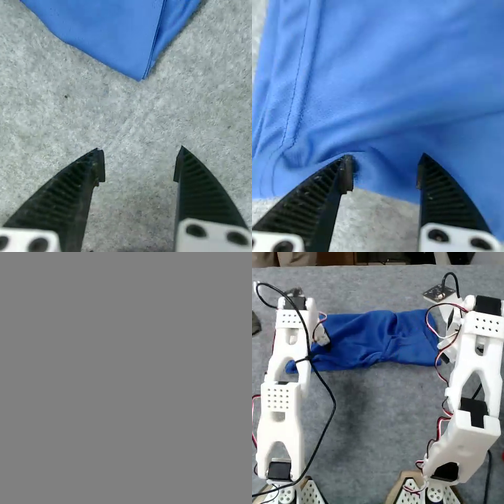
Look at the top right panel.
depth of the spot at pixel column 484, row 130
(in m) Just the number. 0.127
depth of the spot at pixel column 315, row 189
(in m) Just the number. 0.100
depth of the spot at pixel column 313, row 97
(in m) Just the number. 0.124
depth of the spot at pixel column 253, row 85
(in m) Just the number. 0.115
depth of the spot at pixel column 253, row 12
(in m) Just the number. 0.102
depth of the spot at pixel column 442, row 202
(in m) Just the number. 0.094
